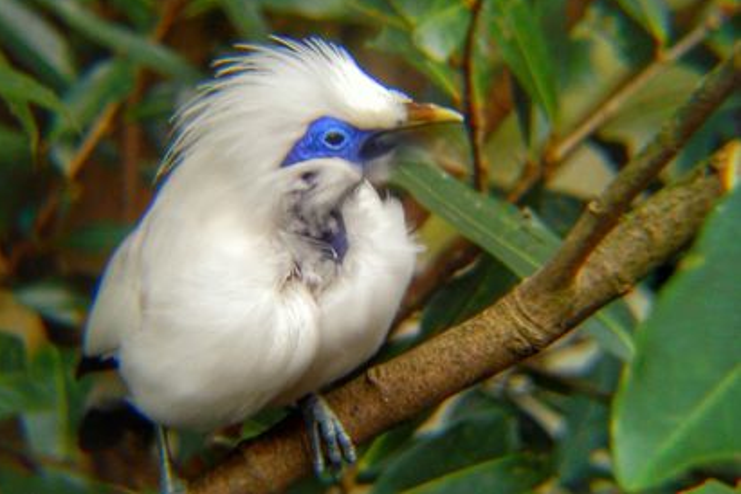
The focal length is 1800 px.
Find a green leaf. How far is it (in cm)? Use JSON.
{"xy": [500, 235], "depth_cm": 63.1}
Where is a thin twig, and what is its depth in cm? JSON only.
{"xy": [628, 92], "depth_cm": 79.4}
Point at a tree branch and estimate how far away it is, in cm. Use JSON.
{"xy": [521, 305], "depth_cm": 56.8}
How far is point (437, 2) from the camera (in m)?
0.70
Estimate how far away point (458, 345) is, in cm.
58.0
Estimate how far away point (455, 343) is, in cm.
58.1
